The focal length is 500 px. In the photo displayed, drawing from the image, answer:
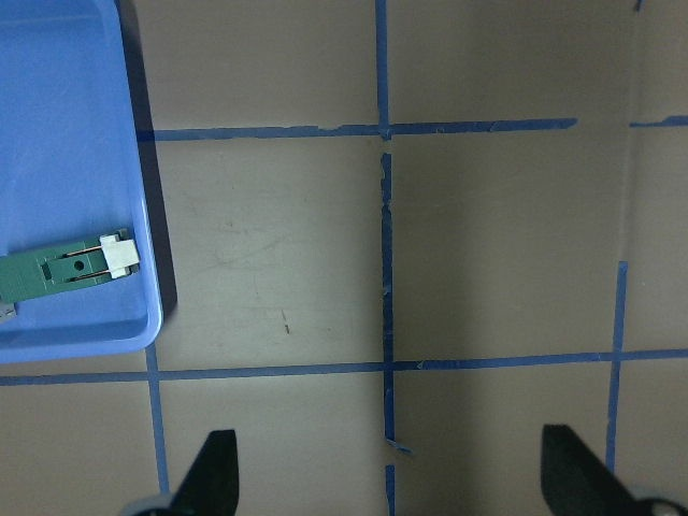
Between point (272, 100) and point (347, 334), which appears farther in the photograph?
point (347, 334)

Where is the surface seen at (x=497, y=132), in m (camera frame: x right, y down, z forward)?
(0.143, -0.122, 0.477)

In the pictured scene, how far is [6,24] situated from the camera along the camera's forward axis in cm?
44.3

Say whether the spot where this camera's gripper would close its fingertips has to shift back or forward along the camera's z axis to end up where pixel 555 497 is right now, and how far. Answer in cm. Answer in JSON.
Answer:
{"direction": "back", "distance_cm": 2.5}

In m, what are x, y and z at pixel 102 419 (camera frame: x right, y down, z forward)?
(-0.253, 0.166, 0.516)

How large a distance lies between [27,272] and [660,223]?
0.608 metres

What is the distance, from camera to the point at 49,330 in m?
0.493

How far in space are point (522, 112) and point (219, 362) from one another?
15.23 inches

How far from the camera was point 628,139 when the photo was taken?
482 millimetres

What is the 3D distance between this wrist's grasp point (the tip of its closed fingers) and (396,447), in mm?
401

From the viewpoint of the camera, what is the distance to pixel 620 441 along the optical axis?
0.540 metres

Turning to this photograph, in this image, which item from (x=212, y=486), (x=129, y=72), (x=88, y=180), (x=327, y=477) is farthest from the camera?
(x=327, y=477)

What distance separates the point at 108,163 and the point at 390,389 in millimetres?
356

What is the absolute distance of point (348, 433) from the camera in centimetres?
52.8

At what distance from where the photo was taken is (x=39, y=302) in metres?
0.490

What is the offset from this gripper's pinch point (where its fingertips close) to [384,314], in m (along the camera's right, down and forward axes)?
(0.025, -0.002, 0.345)

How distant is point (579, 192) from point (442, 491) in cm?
34.7

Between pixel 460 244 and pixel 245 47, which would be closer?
pixel 245 47

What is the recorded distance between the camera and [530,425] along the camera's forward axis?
0.533 meters

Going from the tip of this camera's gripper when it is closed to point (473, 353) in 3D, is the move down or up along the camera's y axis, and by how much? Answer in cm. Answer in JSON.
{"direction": "down", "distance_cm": 3.9}

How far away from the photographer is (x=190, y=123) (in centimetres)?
46.6

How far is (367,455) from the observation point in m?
0.533

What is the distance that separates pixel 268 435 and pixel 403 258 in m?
0.235

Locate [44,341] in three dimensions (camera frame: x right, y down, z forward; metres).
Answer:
(-0.292, 0.078, 0.480)

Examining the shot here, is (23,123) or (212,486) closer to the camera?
(212,486)

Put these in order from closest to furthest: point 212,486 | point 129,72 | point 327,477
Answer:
point 212,486
point 129,72
point 327,477

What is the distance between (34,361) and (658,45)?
0.681m
